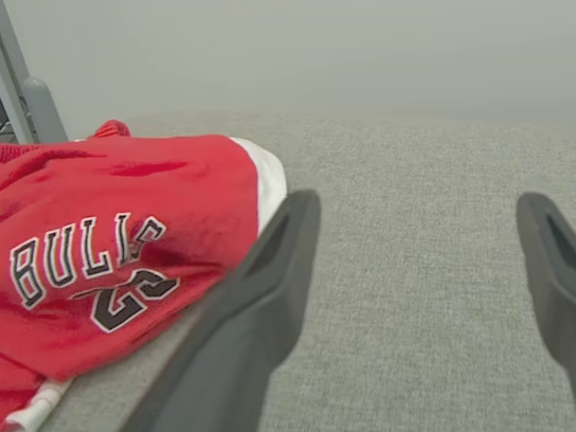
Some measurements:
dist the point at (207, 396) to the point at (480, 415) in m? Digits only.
0.143

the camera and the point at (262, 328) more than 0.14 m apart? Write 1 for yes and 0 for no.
0

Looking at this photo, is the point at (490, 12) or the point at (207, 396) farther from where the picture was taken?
point at (490, 12)

